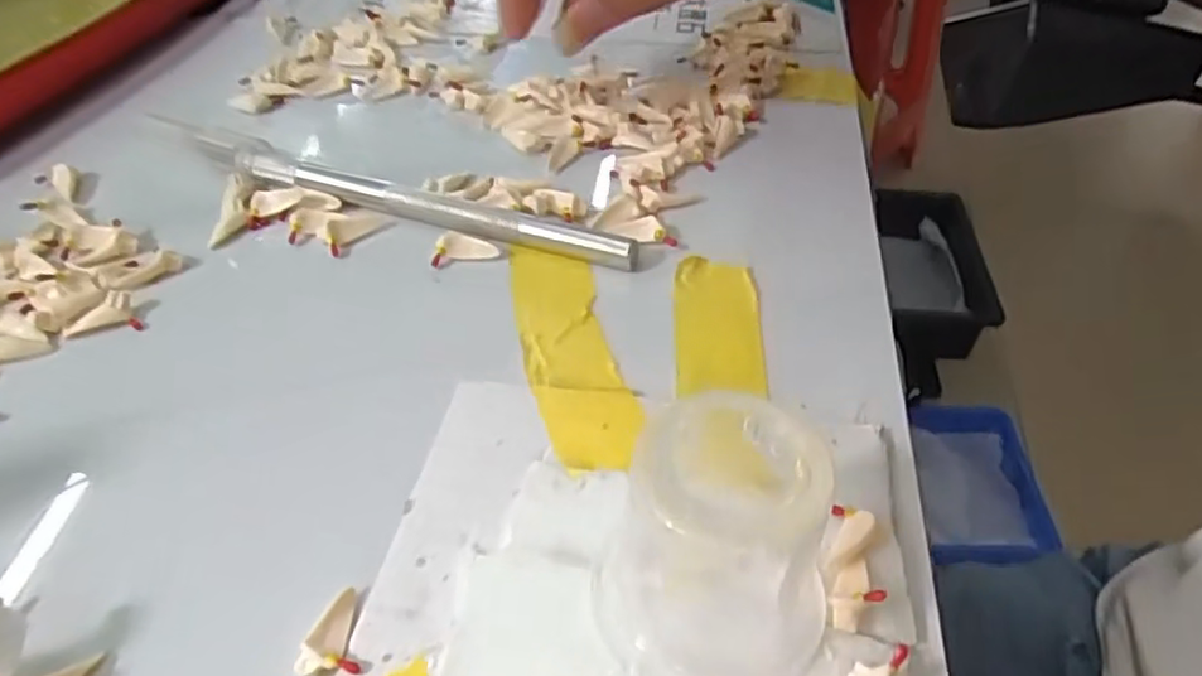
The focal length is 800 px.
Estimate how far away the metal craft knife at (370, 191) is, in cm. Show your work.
Edge pixels: (155, 123), (640, 254)
Physical size parallel to the image plane ≈ 13.5 cm
Size in pixels = √((640 − 155)² + (254 − 123)²) = 502 px
Depth = focal length × physical size ÷ size in pixels = 800 × 13.5 ÷ 502 = 21.5 cm
